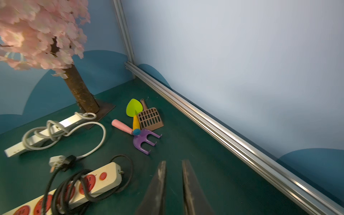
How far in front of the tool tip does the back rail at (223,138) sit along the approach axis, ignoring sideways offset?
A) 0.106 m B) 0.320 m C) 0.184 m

C

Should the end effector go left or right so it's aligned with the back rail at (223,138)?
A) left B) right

B

